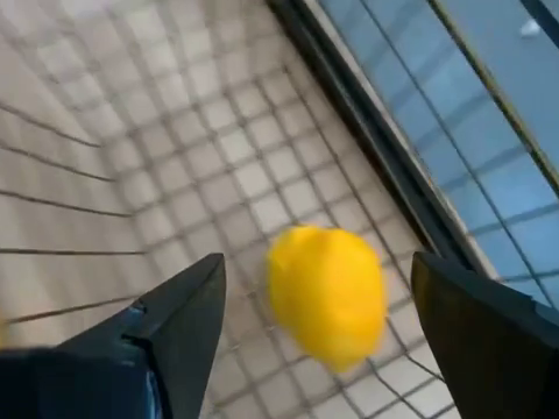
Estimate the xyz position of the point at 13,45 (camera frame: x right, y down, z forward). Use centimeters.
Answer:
(-20.2, -12.4, 28.5)

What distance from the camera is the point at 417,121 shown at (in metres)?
0.289

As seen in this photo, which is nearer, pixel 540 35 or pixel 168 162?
pixel 168 162

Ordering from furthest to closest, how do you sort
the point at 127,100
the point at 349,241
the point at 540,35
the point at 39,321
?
the point at 540,35
the point at 127,100
the point at 39,321
the point at 349,241

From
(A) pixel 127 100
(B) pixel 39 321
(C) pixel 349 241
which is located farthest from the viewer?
(A) pixel 127 100

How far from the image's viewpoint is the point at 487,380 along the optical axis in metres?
0.073

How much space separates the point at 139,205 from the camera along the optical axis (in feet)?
0.885

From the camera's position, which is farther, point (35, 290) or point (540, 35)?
point (540, 35)

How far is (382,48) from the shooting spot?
0.991 feet

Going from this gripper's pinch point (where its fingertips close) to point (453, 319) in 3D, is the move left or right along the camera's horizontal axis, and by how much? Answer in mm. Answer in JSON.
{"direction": "right", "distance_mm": 28}

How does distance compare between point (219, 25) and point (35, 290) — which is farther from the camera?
point (219, 25)

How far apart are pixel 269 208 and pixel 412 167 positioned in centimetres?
10.7

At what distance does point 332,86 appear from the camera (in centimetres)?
28.5

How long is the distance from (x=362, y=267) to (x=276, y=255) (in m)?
0.062

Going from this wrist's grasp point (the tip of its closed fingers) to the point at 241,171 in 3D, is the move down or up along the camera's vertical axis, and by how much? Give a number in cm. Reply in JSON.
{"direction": "up", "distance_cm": 4.7}

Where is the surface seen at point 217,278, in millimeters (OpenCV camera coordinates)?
(-15, 17, 94)

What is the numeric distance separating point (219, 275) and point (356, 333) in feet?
0.350

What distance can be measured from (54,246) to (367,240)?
22.0 centimetres

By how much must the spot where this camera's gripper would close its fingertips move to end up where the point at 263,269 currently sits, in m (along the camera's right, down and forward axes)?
(-0.021, 0.023, 0.158)

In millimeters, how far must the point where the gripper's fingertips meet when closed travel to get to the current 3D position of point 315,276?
74

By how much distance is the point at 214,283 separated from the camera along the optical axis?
0.092 m

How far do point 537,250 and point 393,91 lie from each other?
0.161m

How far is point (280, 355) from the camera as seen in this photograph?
257 mm

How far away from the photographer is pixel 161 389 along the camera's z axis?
0.064m

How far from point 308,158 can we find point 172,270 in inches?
5.00

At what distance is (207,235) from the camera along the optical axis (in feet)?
0.885

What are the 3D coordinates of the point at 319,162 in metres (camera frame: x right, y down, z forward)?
(0.030, -0.036, 0.287)
